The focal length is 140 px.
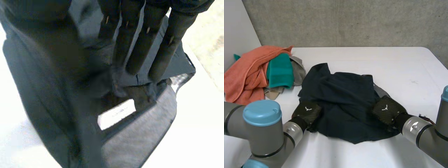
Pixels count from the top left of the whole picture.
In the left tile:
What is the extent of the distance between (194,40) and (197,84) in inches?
12.37

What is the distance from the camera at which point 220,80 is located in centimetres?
57.5

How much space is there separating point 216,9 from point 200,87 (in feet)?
1.273

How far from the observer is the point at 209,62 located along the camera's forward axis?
0.605 meters

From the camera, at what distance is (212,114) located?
1.275 feet

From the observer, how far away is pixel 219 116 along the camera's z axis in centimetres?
41.6

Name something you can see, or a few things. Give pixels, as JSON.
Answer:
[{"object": "white label", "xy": [116, 114]}]

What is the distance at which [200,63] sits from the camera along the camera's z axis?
0.628m

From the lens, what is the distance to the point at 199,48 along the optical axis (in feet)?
2.074

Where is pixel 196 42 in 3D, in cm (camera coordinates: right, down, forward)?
(40.2, -18.9, 64.3)

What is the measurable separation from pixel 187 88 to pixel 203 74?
0.251 meters

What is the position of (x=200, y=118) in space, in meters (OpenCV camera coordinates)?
(0.215, 0.086, 0.327)

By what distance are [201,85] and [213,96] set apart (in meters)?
0.073

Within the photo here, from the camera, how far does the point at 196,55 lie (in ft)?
2.112

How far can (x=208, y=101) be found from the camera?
16.61 inches

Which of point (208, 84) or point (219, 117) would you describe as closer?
point (219, 117)
